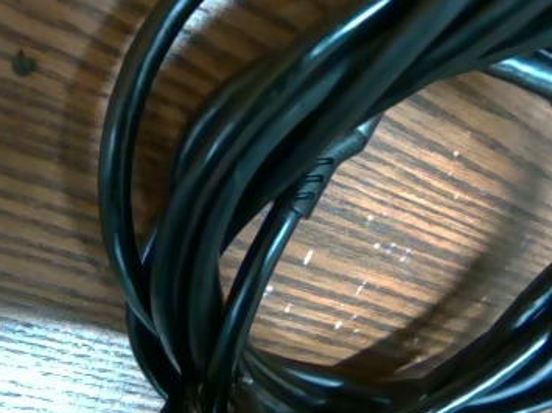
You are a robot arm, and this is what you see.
**In three-dimensional space, how far apart are the spot at (358, 277) and the spot at (252, 188)? Roughly is fine.**
4 centimeters.

**Which one is farther, camera-wise: the spot at (73, 157) or the spot at (456, 221)?**
The spot at (456, 221).

**Depth reading at the spot at (375, 353)? Roughly is fine.**
12 centimeters.

